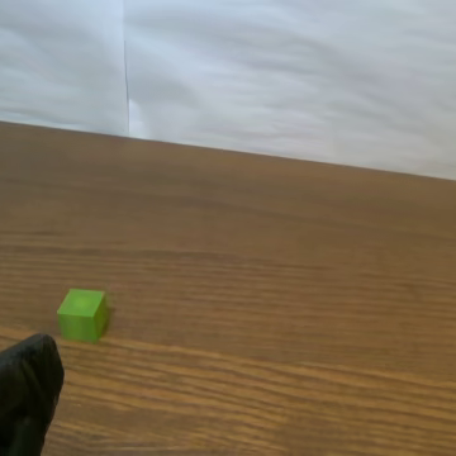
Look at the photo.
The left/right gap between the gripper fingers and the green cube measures 13.5 cm to the left.
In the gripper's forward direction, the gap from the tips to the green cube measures 16.3 cm.
